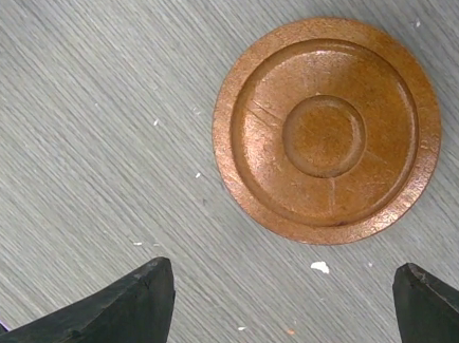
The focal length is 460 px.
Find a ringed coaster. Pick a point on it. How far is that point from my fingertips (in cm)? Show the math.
Where the fingertips would meet: at (282, 271), depth ≈ 14.9 cm
Ringed coaster: at (326, 114), depth ≈ 22.0 cm
Ahead = object depth − fingertip depth = 22.0 − 14.9 = 7.1 cm
Right of the fingertips ≈ 2.0 cm
Down from the fingertips ≈ -6.7 cm
Distance = √(ahead² + right² + down²) = √(7.1² + 2.0² + (-6.7)²) = 10.0 cm
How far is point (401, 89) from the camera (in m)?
0.21
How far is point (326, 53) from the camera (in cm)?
20.9
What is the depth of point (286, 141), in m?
0.23
